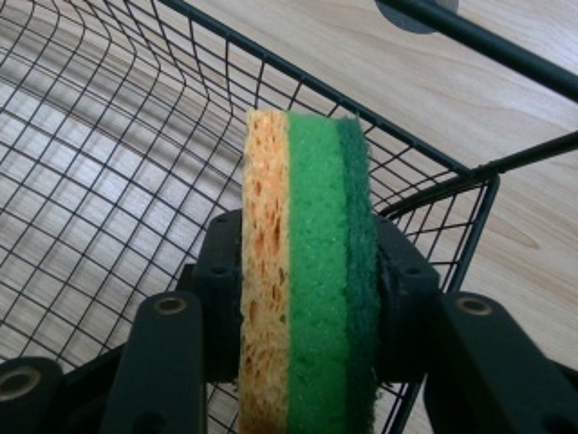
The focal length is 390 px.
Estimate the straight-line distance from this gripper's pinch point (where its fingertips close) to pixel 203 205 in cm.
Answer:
7.6

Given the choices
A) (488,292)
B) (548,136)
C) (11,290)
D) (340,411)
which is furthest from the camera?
(548,136)

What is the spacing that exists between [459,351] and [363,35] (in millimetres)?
186

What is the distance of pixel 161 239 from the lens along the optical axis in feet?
0.555

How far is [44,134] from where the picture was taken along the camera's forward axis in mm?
168

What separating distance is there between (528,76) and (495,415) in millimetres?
56

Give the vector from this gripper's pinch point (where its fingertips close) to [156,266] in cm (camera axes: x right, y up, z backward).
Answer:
(-5.9, -1.3, -5.4)

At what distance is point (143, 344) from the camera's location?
60mm

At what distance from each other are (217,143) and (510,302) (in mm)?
158

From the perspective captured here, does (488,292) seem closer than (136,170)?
No

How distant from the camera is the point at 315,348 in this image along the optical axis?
2.91 inches

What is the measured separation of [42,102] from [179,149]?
0.066 meters

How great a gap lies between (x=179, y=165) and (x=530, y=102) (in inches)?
7.38

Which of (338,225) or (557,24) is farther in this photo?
(557,24)

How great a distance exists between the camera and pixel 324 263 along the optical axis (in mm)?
77

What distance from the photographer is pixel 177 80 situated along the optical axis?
0.176m

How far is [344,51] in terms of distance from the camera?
204mm

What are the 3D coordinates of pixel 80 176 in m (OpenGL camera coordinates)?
(-0.093, 0.018, -0.168)

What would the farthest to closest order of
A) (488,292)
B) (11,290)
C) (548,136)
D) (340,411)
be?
1. (548,136)
2. (488,292)
3. (11,290)
4. (340,411)

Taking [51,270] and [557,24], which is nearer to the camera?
[51,270]

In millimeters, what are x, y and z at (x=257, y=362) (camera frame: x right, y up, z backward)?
(-6, -28, -74)

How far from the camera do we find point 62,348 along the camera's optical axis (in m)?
0.154

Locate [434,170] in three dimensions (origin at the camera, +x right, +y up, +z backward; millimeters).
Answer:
(72, 23, -201)

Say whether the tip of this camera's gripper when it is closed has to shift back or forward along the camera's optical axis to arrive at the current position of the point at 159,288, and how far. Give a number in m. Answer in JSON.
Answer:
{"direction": "forward", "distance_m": 0.052}

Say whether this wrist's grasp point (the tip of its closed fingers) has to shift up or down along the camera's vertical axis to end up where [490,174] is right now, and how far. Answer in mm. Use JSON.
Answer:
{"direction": "up", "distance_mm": 20}

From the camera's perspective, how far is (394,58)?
209 mm

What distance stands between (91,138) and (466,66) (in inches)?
7.68
